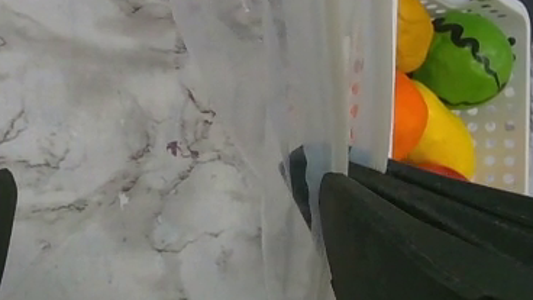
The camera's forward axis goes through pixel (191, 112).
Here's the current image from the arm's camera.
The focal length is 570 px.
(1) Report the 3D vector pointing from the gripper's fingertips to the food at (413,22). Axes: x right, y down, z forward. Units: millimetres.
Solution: (167, -84, 258)
